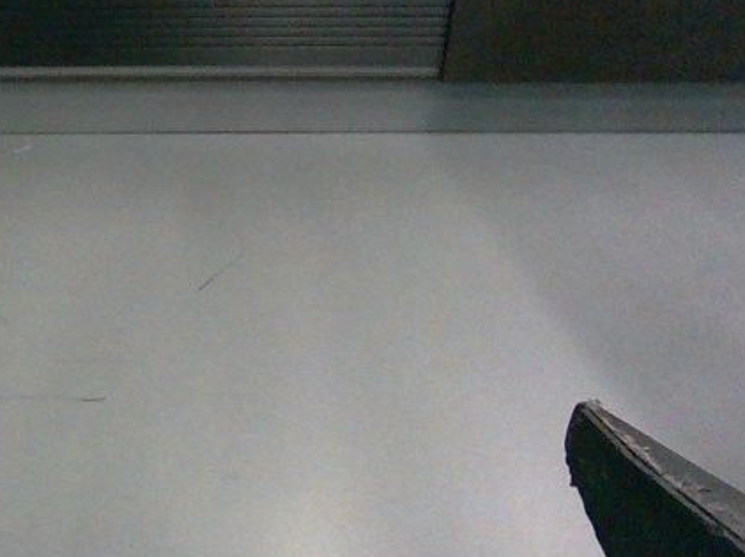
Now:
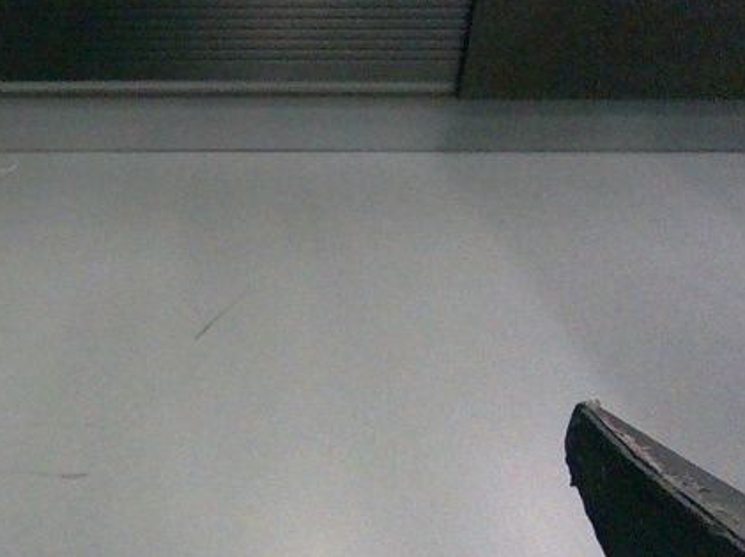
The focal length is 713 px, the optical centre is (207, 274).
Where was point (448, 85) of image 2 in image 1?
[432, 70]
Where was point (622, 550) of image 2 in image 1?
on the gripper
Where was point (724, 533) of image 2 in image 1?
on the gripper
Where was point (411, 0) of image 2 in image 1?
out of view
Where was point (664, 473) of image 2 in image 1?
on the gripper
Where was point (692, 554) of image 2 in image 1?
on the gripper
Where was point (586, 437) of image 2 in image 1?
on the gripper
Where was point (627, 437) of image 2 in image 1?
on the gripper
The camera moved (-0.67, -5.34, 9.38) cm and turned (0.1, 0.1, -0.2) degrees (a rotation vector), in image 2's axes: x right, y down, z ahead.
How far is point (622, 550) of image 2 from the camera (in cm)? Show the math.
Same point in image 1: it moves with the camera, so can't triangulate
Depth by eye ≈ 8.5 cm
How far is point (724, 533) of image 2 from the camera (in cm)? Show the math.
Same point in image 1: it moves with the camera, so can't triangulate
Depth by eye ≈ 7.3 cm
